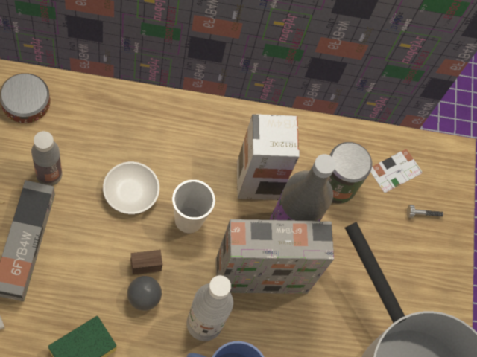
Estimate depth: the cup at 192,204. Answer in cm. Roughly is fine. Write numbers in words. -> one hundred fifty-five centimetres
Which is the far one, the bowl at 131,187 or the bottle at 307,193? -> the bowl
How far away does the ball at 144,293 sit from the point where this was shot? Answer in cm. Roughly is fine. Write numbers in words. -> one hundred forty-four centimetres
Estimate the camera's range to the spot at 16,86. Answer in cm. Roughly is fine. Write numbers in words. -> one hundred fifty-seven centimetres
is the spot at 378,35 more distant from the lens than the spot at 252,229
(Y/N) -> Y
